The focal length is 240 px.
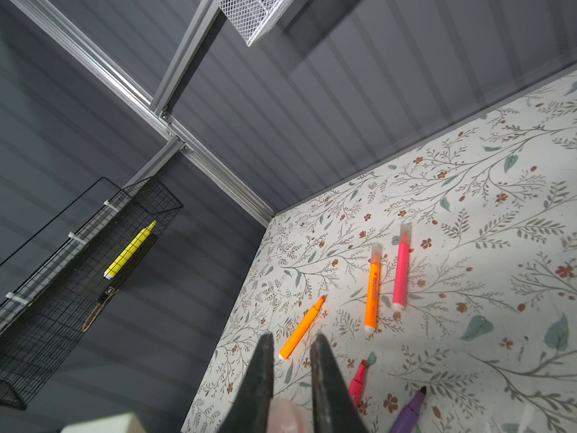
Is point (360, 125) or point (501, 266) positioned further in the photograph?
point (360, 125)

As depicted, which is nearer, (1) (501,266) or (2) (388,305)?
(1) (501,266)

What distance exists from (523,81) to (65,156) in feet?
3.05

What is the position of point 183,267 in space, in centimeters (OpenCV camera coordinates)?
(-28.1, 12.8, 66.1)

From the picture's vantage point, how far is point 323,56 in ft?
1.58

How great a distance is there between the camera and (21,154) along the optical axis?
0.51 meters

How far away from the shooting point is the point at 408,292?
332 mm

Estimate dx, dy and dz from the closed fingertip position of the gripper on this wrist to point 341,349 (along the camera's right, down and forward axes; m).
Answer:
(0.076, 0.132, 0.260)

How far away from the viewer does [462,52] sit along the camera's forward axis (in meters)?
0.41

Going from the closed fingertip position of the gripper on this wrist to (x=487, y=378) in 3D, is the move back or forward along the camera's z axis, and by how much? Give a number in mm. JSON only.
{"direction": "forward", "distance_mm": 131}

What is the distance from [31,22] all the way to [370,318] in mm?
956

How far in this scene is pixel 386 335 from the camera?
31.9 centimetres

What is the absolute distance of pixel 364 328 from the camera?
0.35 m

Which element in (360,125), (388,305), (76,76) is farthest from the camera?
(76,76)

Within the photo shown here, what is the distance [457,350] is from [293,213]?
1.763 ft

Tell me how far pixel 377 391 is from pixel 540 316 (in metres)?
0.18

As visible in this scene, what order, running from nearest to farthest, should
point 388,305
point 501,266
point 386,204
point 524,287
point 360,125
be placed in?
point 524,287, point 501,266, point 388,305, point 386,204, point 360,125

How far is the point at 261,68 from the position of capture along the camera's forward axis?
0.54m

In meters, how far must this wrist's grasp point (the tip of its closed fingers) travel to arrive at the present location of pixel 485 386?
0.24

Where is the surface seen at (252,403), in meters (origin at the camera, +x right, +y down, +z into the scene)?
(-0.009, 0.043, 0.061)

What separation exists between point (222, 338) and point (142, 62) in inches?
26.99

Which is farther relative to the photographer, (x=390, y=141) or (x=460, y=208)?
(x=390, y=141)

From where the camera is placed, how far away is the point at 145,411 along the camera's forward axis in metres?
0.53

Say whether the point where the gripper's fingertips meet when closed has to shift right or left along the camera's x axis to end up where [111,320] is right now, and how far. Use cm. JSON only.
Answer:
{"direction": "left", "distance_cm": 38.0}

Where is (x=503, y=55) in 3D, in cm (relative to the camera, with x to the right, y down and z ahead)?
(36.3, -25.4, 39.3)

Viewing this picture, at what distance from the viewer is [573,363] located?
195 millimetres

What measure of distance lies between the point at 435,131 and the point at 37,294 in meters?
0.84
